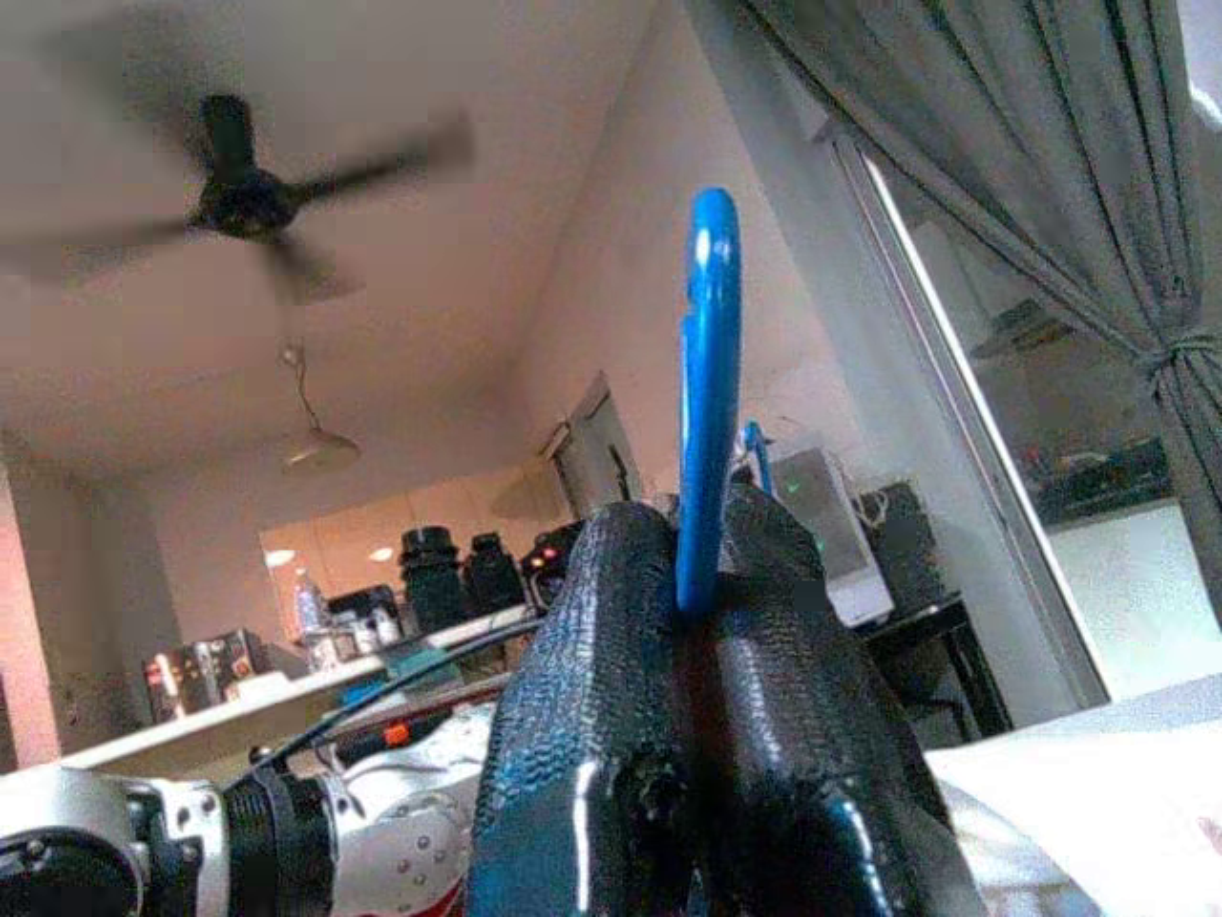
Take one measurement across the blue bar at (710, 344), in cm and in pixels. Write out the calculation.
Actual size ≈ 3.7 cm
Opposite edges: (706, 608), (713, 188)
Size in pixels = √((713 − 706)² + (608 − 188)²) = 420 px
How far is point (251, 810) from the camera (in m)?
0.28
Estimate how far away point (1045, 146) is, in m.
1.36
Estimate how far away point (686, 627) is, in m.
0.07
